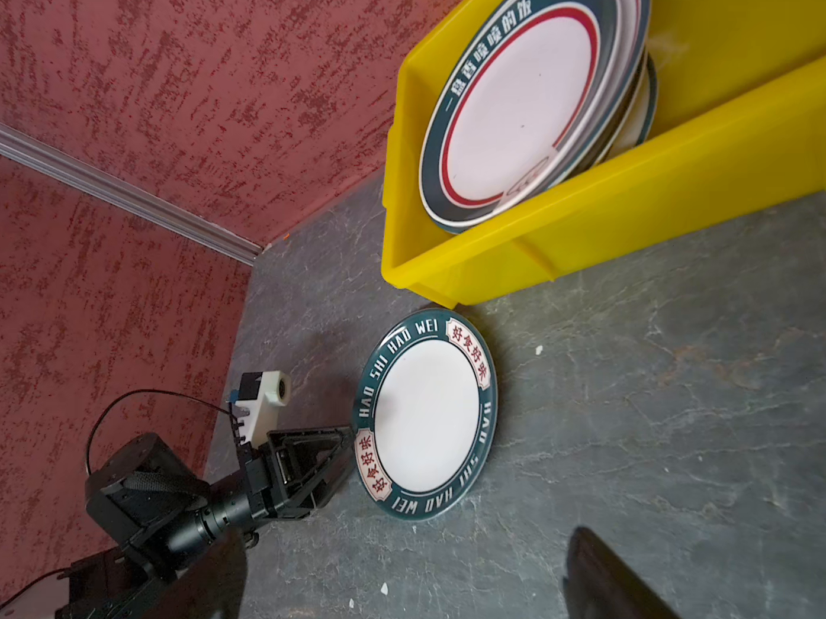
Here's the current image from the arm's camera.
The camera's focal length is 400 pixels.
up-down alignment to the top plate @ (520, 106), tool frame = Up: 3.7 inches.
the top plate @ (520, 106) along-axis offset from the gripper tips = 11.2 inches.
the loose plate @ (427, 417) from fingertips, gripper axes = Right: 0.9 inches, then down: 5.7 inches, then forward: 9.2 inches.
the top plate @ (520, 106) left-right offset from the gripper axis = Right: 3.5 inches.
